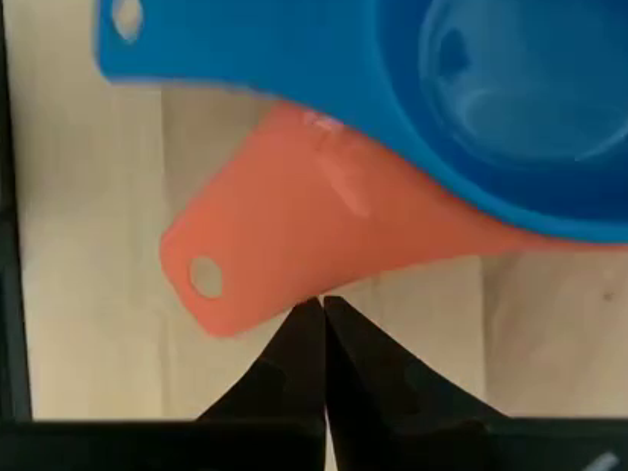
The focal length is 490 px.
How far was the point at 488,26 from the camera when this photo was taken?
12.8 cm

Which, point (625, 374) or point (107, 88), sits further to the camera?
point (107, 88)

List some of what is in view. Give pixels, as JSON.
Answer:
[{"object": "orange handle", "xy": [306, 292]}]

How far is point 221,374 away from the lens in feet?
0.504

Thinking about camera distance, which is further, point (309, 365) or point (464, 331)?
point (464, 331)

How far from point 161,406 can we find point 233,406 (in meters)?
0.111

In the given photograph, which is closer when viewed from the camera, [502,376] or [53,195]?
[502,376]

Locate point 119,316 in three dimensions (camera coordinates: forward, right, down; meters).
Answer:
(0.158, -0.064, 0.027)

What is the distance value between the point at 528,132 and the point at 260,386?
0.098 metres

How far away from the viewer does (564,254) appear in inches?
5.30

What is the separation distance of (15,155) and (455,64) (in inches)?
5.65

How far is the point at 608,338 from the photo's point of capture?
0.440 ft

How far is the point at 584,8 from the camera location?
124mm

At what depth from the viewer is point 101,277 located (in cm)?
15.9

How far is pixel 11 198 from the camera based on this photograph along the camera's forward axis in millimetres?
160

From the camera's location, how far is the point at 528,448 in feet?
0.122

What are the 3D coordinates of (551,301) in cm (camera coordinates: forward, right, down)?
(13.6, 6.3, 1.8)

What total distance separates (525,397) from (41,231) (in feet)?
0.521
